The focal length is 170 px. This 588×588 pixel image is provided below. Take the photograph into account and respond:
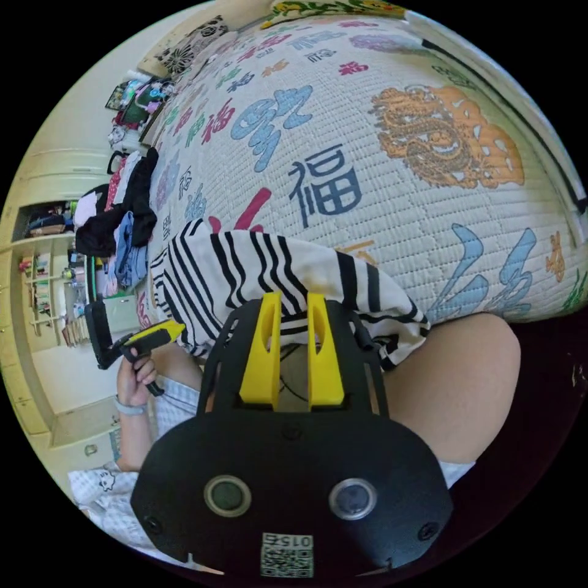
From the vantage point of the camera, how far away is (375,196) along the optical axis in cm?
14.9

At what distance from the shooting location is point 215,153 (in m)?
0.263

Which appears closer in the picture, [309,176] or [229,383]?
[229,383]

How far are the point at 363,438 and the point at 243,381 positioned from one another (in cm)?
5.0

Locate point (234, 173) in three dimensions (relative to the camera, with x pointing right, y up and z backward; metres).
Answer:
(-0.106, 0.218, -0.243)

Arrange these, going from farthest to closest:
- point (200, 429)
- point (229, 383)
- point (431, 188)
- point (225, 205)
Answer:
point (225, 205) → point (431, 188) → point (229, 383) → point (200, 429)

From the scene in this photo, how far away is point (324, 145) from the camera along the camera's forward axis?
6.47 inches

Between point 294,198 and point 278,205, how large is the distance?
0.081ft

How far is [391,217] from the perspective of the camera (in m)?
0.145

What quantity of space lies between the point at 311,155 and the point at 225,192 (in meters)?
0.168

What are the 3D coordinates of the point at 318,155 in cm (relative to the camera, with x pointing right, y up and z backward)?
(2.9, 17.8, -17.1)

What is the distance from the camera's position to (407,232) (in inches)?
5.46

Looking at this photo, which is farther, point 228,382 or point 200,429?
point 228,382

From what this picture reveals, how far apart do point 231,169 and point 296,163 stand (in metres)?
0.138

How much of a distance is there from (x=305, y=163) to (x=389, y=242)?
0.146 metres

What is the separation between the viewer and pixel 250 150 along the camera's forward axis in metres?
0.220

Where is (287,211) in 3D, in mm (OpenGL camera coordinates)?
(-10, 112, -204)

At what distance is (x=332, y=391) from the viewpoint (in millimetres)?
61

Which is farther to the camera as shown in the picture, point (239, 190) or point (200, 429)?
point (239, 190)

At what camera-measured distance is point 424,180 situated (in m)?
0.119

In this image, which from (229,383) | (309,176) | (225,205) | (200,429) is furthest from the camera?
(225,205)

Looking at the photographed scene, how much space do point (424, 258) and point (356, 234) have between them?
0.240 feet

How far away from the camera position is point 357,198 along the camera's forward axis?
6.27 inches
